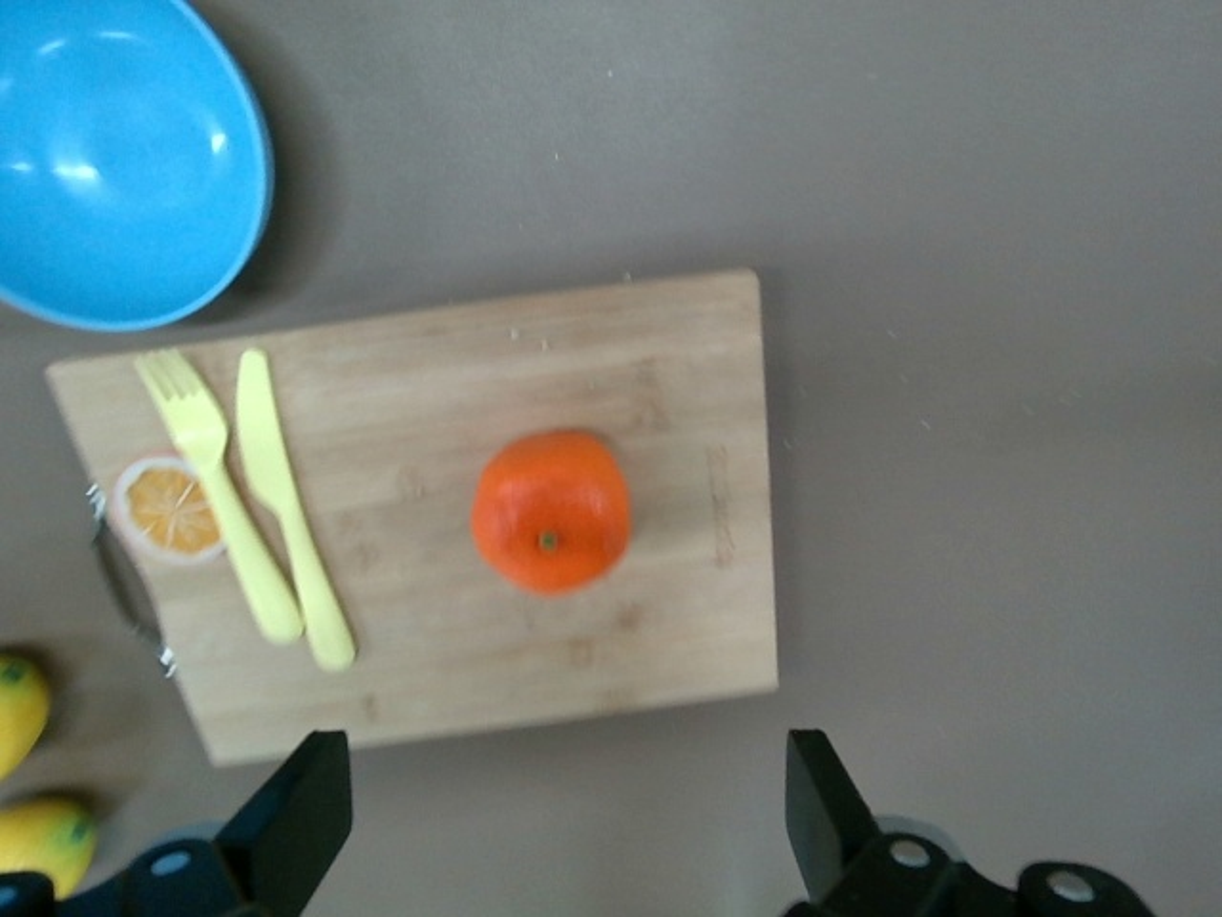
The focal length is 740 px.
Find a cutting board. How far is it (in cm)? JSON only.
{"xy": [396, 402], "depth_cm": 35.0}
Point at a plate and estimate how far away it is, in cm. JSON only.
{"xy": [134, 134], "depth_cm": 30.2}
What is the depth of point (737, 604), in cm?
40.5
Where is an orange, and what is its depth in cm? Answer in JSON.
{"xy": [554, 511], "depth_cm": 31.7}
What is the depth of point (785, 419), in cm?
38.1
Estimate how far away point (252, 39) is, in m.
0.304
